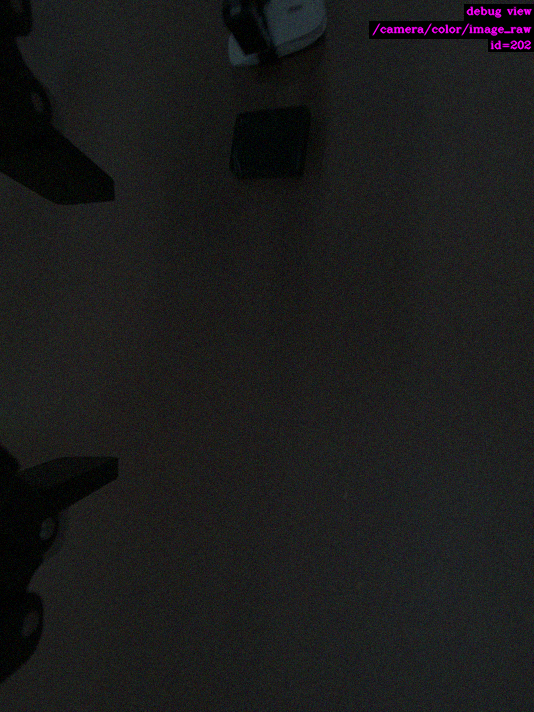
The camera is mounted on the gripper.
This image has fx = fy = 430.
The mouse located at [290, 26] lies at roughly 17.6 inches from the camera.
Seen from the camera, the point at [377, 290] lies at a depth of 16.5 inches.
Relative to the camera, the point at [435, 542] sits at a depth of 14.9 inches.
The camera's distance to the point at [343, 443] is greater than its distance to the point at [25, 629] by 12.8 inches.
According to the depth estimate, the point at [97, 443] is 20.4 inches from the camera.
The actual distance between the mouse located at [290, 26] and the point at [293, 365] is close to 14.0 inches.
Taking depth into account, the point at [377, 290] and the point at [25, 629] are 15.1 inches apart.
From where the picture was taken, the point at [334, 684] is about 15.6 inches away.
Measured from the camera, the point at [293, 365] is 17.4 inches away.
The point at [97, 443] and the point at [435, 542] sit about 15.2 inches from each other.
